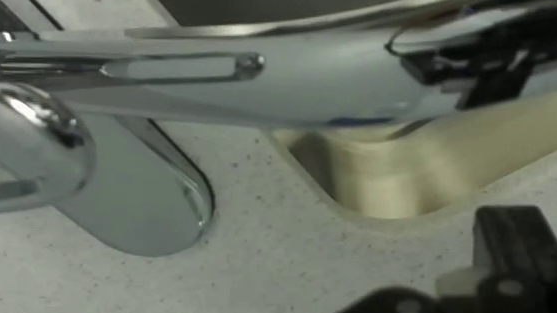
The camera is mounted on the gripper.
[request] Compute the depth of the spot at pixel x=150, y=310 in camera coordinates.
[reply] About 0.393 meters.
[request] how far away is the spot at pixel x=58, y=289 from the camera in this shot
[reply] About 0.386 meters.
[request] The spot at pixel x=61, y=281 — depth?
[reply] About 0.383 meters.
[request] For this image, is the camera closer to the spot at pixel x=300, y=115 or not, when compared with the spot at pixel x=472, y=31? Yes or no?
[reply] No.
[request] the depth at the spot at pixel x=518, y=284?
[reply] About 0.123 meters.
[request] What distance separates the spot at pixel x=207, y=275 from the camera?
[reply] About 0.377 meters.
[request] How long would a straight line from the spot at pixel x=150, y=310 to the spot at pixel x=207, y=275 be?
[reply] About 0.040 meters.
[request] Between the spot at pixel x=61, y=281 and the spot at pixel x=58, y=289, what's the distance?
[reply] About 0.006 meters.
